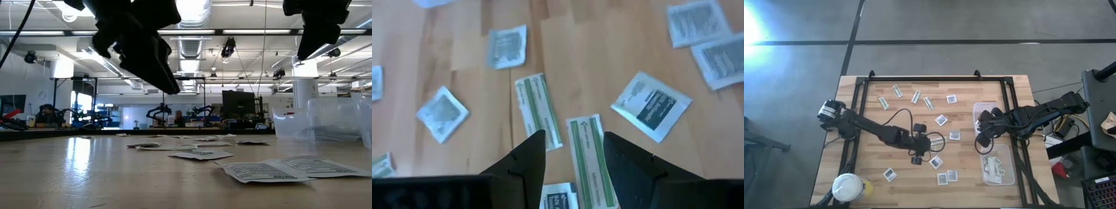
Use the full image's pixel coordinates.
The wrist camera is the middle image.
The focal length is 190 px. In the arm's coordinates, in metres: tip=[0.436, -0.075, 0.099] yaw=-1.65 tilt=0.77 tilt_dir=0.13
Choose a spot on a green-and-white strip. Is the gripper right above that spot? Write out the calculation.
Green-and-white strip: at (589, 158)
Spot straight below the gripper: (587, 157)
Error right in the picture ≈ 0.002 m
Error up in the picture ≈ -0.001 m
Picture right, in the arm's axes = (cos(yaw), sin(yaw)) = (cos(-1.65), sin(-1.65)) = (-0.079, -0.997)
Picture up, in the arm's axes = (-sin(yaw), cos(yaw)) = (0.997, -0.079)
Move = error right × picture right + error up × picture up = 0.002 × (-0.079, -0.997) + (-0.001) × (0.997, -0.079) = (-0.001, -0.002) m
New position = tip + move = (0.436, -0.075) + (-0.001, -0.002) = (0.435, -0.077) m
Length of the move = √((-0.001)² + (-0.002)²) = 0.002 m
Lined up (within 0.02 m)? 0.002 < 0.02, so yes
